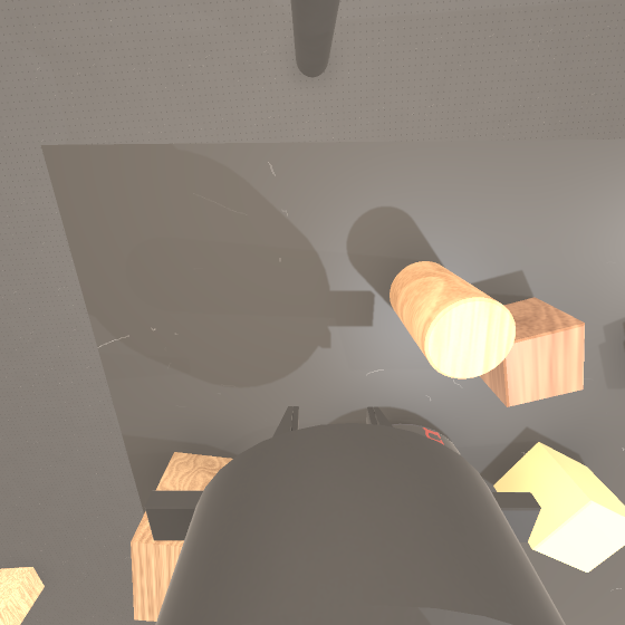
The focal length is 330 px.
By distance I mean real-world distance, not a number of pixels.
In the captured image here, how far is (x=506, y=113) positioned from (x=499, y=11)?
242mm

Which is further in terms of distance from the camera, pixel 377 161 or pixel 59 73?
pixel 59 73

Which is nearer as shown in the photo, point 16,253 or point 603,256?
point 603,256

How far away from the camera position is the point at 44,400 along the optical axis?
1300 millimetres

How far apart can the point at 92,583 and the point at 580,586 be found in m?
2.31

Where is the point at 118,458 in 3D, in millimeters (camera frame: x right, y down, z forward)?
(-820, 617, 1414)

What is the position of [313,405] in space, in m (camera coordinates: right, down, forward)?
(0.000, 0.054, 0.192)

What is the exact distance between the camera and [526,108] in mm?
962

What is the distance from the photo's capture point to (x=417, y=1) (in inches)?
34.16

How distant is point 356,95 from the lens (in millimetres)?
943

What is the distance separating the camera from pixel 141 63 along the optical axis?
0.91m

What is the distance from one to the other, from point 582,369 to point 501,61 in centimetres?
112.8

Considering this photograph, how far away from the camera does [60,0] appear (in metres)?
0.85

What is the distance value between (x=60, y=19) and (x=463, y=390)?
128.8 centimetres

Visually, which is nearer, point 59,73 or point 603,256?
point 603,256

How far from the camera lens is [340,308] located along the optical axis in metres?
0.17

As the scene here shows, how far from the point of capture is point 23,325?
3.881ft
